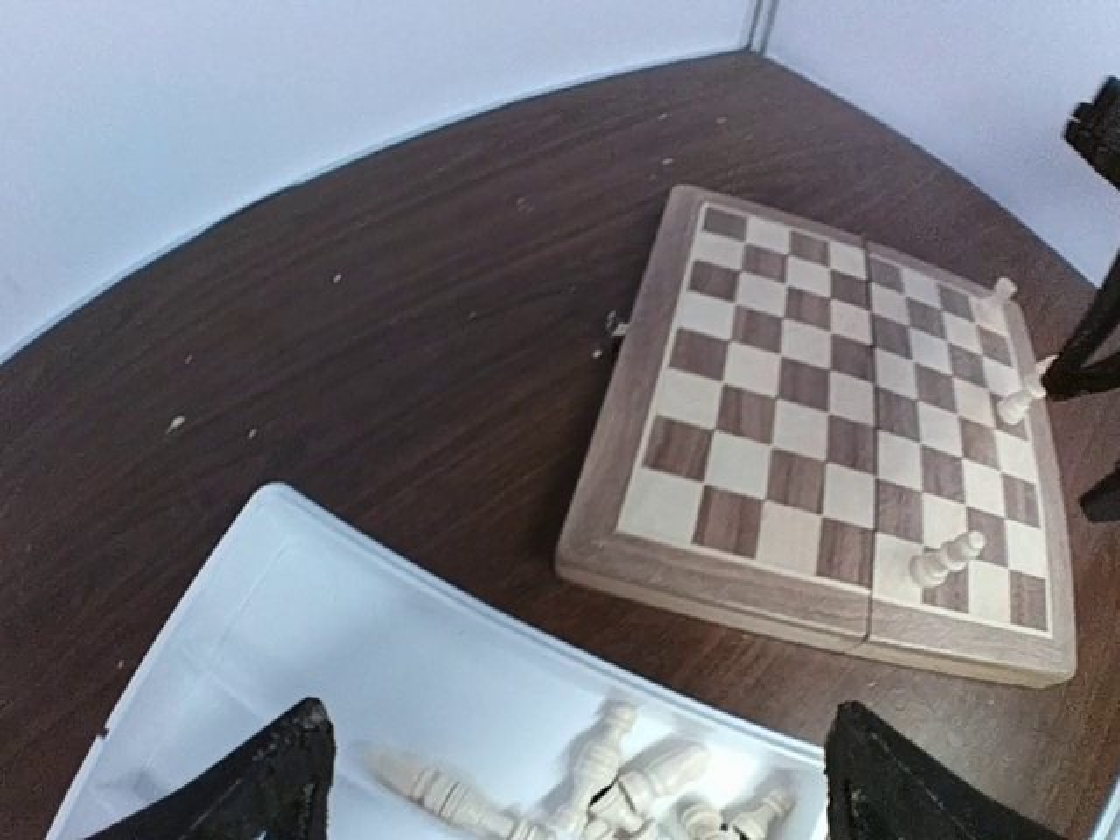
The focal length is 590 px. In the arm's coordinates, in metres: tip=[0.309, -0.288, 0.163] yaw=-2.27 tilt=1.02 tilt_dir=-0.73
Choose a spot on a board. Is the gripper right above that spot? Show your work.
Board: pixel (802, 433)
Where the gripper would land: (558, 768)
Gap right in the image ≈ 0.118 m
Gap up in the image ≈ 0.154 m
Image right, in the arm's axes = (cos(yaw), sin(yaw)) = (cos(-2.27), sin(-2.27)) = (-0.644, -0.765)
Image up, in the arm's axes = (-sin(yaw), cos(yaw)) = (0.765, -0.644)
Move = gap right × image right + gap up × image up = 0.118 × (-0.644, -0.765) + 0.154 × (0.765, -0.644) = (0.042, -0.189) m
New position = tip + move = (0.309, -0.288) + (0.042, -0.189) = (0.351, -0.477) m
Distance to move = √(0.042² + (-0.189)²) = 0.194 m
Lined up (within 0.02 m)? 0.194 ≥ 0.02, so no
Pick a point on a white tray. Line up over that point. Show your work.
White tray: pixel (301, 608)
Where the gripper would land: (558, 768)
Gap right in the image ≈ -0.120 m
Gap up in the image ≈ 0.061 m
Image right, in the arm's axes = (cos(yaw), sin(yaw)) = (cos(-2.27), sin(-2.27)) = (-0.644, -0.765)
Image up, in the arm's axes = (-sin(yaw), cos(yaw)) = (0.765, -0.644)
Move = gap right × image right + gap up × image up = -0.120 × (-0.644, -0.765) + 0.061 × (0.765, -0.644) = (0.124, 0.053) m
New position = tip + move = (0.309, -0.288) + (0.124, 0.053) = (0.433, -0.235) m
Distance to move = √(0.124² + 0.053²) = 0.135 m
Lined up before the move (within 0.02 m)? 0.135 ≥ 0.02, so no
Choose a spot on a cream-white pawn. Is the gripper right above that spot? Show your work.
Cream-white pawn: pixel (931, 567)
Where the gripper would land: (558, 768)
Gap right in the image ≈ 0.175 m
Gap up in the image ≈ 0.078 m
Image right, in the arm's axes = (cos(yaw), sin(yaw)) = (cos(-2.27), sin(-2.27)) = (-0.644, -0.765)
Image up, in the arm's axes = (-sin(yaw), cos(yaw)) = (0.765, -0.644)
Move = gap right × image right + gap up × image up = 0.175 × (-0.644, -0.765) + 0.078 × (0.765, -0.644) = (-0.053, -0.184) m
New position = tip + move = (0.309, -0.288) + (-0.053, -0.184) = (0.256, -0.472) m
Distance to move = √((-0.053)² + (-0.184)²) = 0.191 m
Lined up (within 0.02 m)? 0.191 ≥ 0.02, so no
